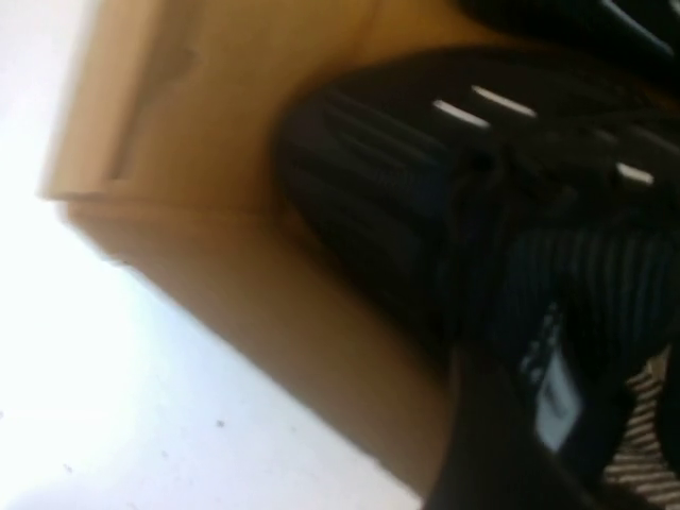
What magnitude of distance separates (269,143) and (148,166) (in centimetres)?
6.1

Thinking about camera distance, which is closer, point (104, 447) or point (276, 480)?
point (276, 480)

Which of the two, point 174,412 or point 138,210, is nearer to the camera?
point 138,210

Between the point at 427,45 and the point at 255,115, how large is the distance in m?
0.08

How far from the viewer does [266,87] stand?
25.0 centimetres

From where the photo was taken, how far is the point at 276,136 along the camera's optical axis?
259 mm

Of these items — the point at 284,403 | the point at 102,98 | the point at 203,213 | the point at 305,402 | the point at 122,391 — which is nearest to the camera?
the point at 305,402

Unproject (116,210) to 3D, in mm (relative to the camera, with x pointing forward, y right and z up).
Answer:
(223, -75, 18)

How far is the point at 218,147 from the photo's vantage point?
24.7cm

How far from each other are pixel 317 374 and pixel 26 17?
393mm

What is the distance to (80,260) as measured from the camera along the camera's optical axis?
1.351 feet

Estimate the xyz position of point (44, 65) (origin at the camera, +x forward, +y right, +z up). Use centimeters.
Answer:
(43.7, -19.4, 13.4)

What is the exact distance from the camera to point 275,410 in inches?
12.86

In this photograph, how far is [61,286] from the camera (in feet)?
1.38

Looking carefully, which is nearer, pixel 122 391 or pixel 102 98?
pixel 102 98

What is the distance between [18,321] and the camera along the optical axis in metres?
0.44

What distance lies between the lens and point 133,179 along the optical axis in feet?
0.73

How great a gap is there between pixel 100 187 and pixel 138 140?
0.02 metres

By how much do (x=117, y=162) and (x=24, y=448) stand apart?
0.993ft

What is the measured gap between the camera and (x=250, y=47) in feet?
0.76

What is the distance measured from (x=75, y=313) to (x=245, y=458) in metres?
0.16

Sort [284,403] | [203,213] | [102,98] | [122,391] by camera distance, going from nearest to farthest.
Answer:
[102,98] → [203,213] → [284,403] → [122,391]

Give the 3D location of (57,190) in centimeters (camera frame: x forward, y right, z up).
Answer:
(21.4, -9.0, 2.4)
